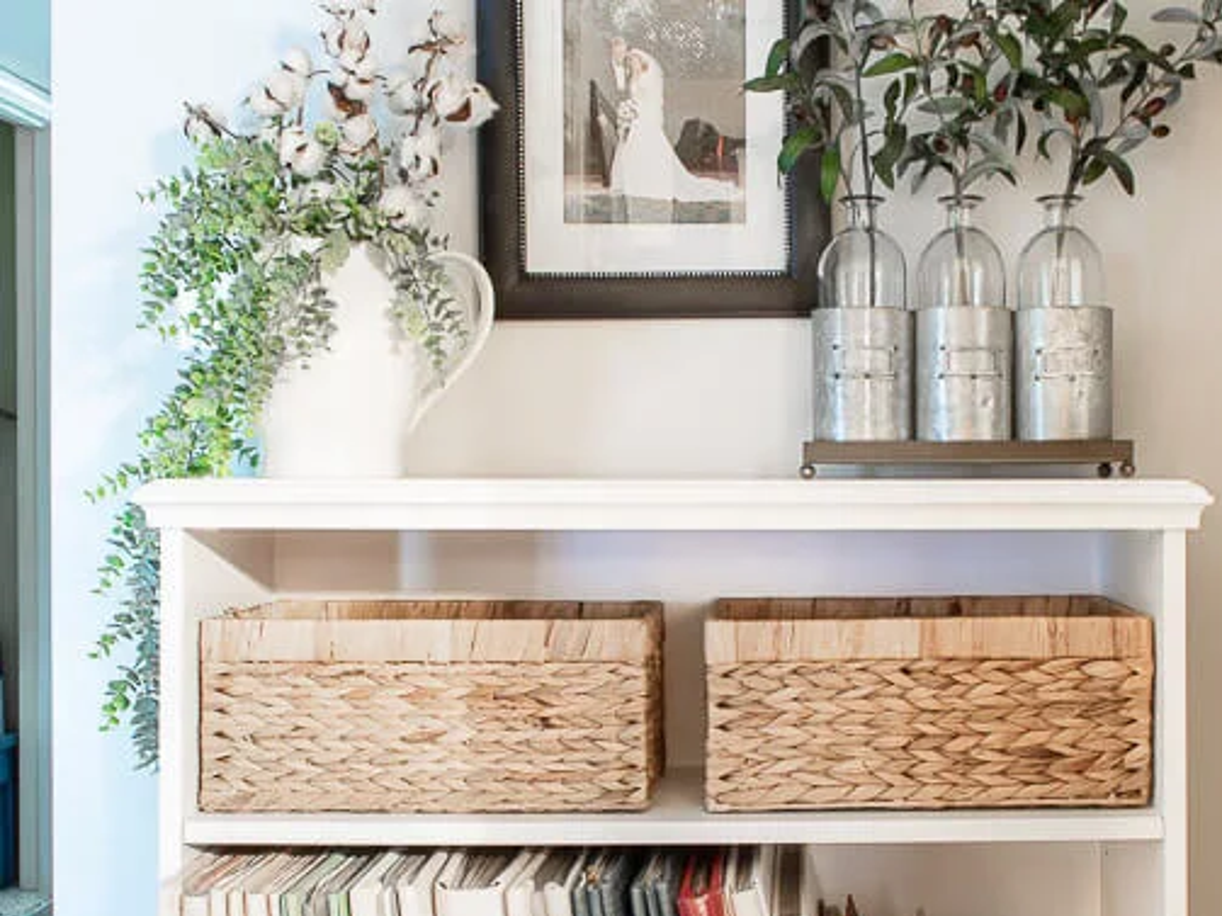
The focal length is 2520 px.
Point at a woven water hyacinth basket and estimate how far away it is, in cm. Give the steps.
Pixel: (433, 708)
Endpoints: (205, 713), (662, 703)
Apparent span = sqrt((662 - 205)^2 + (713 - 703)^2) = 457 px
Real span ≈ 34.3 cm
Depth = focal length * real span / apparent span = 2520 * 34.3 / 457 = 189.1 cm
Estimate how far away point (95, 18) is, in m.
2.157
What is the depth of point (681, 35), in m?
2.133
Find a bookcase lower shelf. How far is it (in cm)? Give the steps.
Pixel: (693, 827)
Endpoints: (183, 827), (1160, 827)
Apparent span = 1160 - 183 = 977 px
Real span ≈ 73.2 cm
Depth = focal length * real span / apparent span = 2520 * 73.2 / 977 = 188.8 cm
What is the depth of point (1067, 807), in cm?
190.1
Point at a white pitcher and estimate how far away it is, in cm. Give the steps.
Pixel: (363, 380)
Endpoints: (280, 477), (465, 256)
Apparent span = sqrt((465 - 280)^2 + (477 - 256)^2) = 288 px
Real span ≈ 22.6 cm
Depth = focal length * real span / apparent span = 2520 * 22.6 / 288 = 197.8 cm
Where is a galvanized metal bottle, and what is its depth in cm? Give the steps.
Pixel: (963, 334)
Endpoints: (960, 198), (965, 440)
Apparent span = sqrt((965 - 960)^2 + (440 - 198)^2) = 242 px
Real span ≈ 19.6 cm
Depth = focal length * real span / apparent span = 2520 * 19.6 / 242 = 204.1 cm
